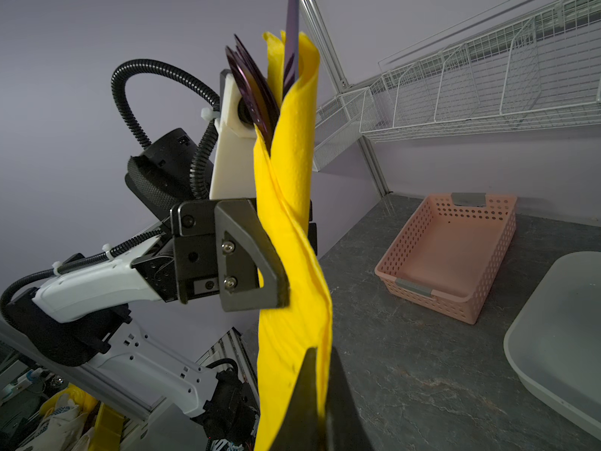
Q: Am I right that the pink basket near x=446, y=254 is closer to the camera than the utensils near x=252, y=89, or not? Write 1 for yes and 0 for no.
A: 0
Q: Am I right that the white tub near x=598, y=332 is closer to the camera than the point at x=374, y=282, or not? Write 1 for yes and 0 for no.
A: 1
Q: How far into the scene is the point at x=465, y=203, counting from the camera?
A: Somewhere near 61.3 centimetres.
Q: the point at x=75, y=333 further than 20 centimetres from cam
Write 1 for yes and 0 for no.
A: 1
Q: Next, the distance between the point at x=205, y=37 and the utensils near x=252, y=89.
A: About 69.4 centimetres apart.
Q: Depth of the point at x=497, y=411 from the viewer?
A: Estimated at 36.1 centimetres.
